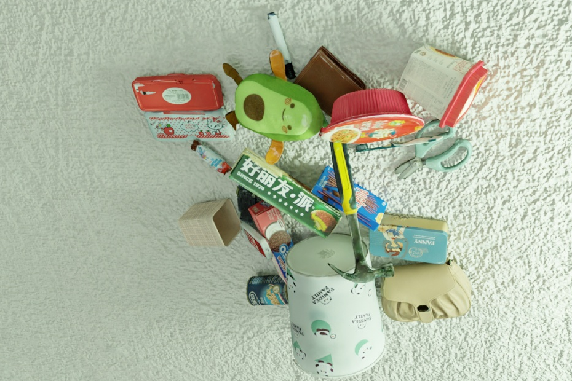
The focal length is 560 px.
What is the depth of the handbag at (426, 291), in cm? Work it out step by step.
Edge pixels: (381, 297), (471, 288)
Real size across the line of sight ~ 20.2 cm
Size in pixels = sqrt((471 - 381)**2 + (297 - 288)**2) = 90 px
Distance from the camera = focal length * real size / size in pixels = 560 * 20.2 / 90 = 125.7 cm
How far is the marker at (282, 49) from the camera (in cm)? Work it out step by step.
Edge pixels: (270, 12), (293, 80)
Real size across the line of sight ~ 13.7 cm
Size in pixels = sqrt((293 - 270)**2 + (80 - 12)**2) = 72 px
Distance from the camera = focal length * real size / size in pixels = 560 * 13.7 / 72 = 106.6 cm
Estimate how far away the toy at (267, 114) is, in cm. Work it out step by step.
Edge pixels: (227, 63), (288, 141)
Real size across the line of sight ~ 19.5 cm
Size in pixels = sqrt((288 - 227)**2 + (141 - 63)**2) = 99 px
Distance from the camera = focal length * real size / size in pixels = 560 * 19.5 / 99 = 110.3 cm
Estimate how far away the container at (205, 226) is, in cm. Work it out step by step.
Edge pixels: (179, 222), (240, 222)
Real size across the line of sight ~ 14.5 cm
Size in pixels = 240 - 179 = 61 px
Distance from the camera = focal length * real size / size in pixels = 560 * 14.5 / 61 = 133.1 cm
